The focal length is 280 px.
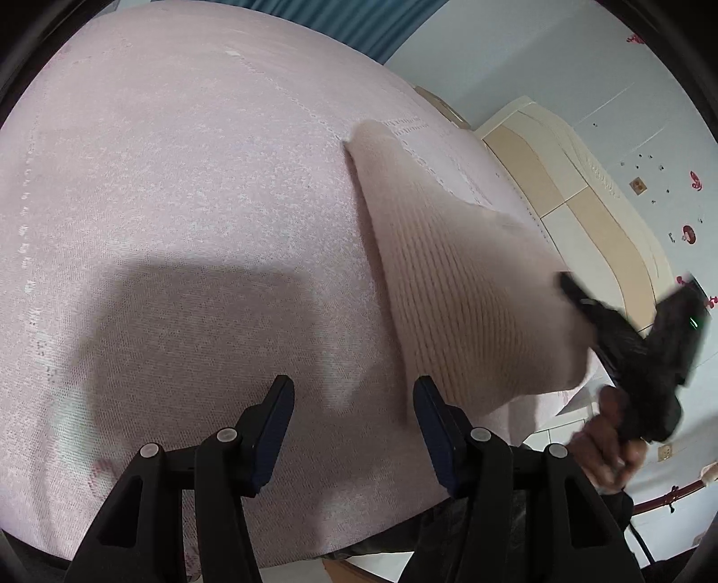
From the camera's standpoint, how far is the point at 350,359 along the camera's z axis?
6.49 inches

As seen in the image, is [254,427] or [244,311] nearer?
[254,427]

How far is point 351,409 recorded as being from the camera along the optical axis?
0.493ft

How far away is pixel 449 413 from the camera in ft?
0.29

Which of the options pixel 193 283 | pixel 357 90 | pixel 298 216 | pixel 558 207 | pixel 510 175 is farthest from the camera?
pixel 510 175

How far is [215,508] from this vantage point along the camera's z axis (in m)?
0.04

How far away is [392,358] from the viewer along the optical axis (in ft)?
0.61

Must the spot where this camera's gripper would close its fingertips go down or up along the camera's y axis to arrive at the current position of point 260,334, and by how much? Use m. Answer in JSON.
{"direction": "up", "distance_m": 0.022}

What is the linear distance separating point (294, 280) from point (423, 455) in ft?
0.47

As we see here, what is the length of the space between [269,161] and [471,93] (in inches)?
93.05

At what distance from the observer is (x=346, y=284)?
18.9 centimetres

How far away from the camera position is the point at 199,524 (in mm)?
37

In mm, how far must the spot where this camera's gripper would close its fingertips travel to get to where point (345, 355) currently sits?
35

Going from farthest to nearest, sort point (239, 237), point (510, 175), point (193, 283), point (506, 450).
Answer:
point (510, 175) > point (239, 237) > point (193, 283) > point (506, 450)

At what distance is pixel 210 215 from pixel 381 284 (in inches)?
5.26

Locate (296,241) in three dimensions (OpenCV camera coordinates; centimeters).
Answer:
(-3.9, -4.7, 18.0)

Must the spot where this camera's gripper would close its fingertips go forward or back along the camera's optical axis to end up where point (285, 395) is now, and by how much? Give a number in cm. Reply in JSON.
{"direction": "back", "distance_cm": 2.8}

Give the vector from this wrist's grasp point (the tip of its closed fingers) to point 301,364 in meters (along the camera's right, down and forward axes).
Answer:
(-0.029, -0.005, 0.015)

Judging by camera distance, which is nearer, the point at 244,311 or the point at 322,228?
the point at 244,311

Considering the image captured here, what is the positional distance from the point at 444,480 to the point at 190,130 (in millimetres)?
282

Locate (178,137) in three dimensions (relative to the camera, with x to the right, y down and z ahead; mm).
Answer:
(-145, -143, 158)

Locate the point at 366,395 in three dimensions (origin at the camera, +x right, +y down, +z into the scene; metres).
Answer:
(0.007, 0.051, 0.160)

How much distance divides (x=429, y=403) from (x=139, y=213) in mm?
186

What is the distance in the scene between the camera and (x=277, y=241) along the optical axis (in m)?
0.17

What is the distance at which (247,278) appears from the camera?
149 mm

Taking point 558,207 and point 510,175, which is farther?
point 510,175

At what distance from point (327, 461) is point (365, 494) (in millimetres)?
33
